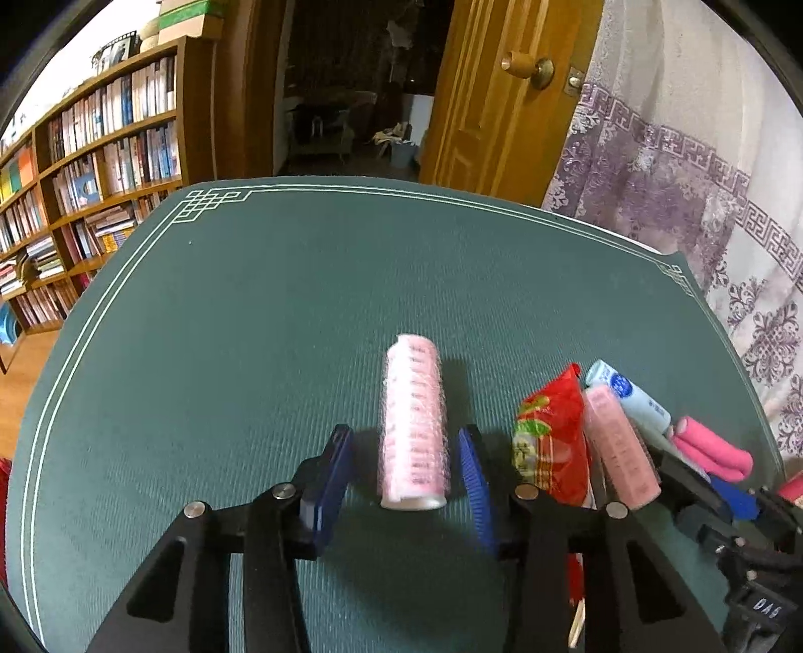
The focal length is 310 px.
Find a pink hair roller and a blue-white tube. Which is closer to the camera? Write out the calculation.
Pink hair roller: pixel (414, 427), depth: about 11.1 cm
Blue-white tube: pixel (628, 392), depth: about 15.0 cm
Depths: 11.1 < 15.0
Closer: pink hair roller
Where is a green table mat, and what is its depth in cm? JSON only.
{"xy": [251, 352], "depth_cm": 14.7}
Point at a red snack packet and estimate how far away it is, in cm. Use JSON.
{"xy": [552, 447], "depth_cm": 11.5}
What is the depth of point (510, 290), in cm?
21.6
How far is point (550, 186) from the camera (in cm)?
42.4
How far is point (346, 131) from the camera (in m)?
2.324
